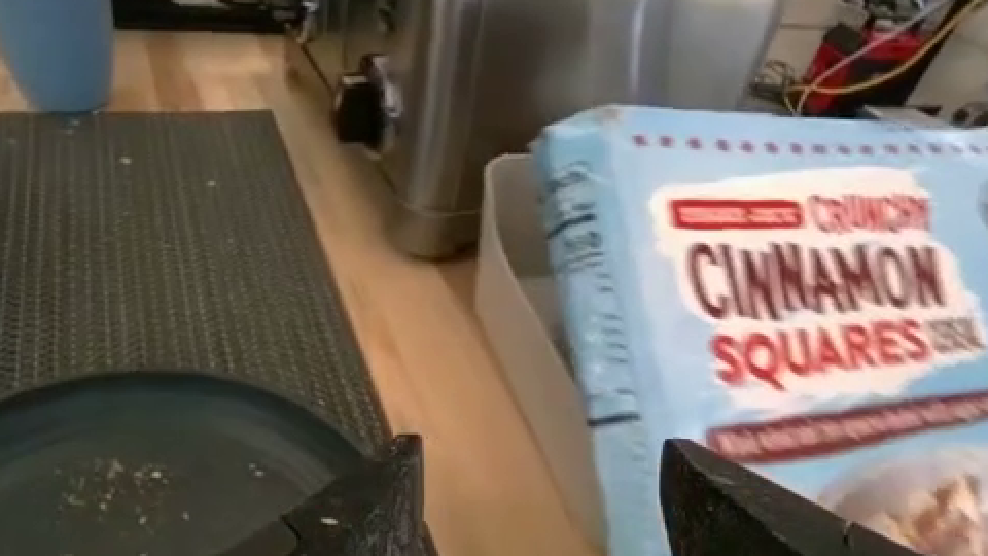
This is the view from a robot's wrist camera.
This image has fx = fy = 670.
Estimate the gripper-frame move that brings the fingertips to the light blue cup.
Options: left: 27.2 cm, up: 10.6 cm and forward: 34.1 cm | right: 27.2 cm, down: 10.6 cm and forward: 34.1 cm | left: 27.2 cm, down: 10.6 cm and forward: 34.1 cm | right: 27.2 cm, up: 10.6 cm and forward: 34.1 cm
-> left: 27.2 cm, up: 10.6 cm and forward: 34.1 cm
What's the distance to the box at 519,314 from the camera position?
Options: 14.4 cm | 31.4 cm | 68.4 cm | 6.6 cm
-> 31.4 cm
Is the closest approach of the TCP's axis to the box at 519,314 within 2 cm?
Options: Yes | No
-> No
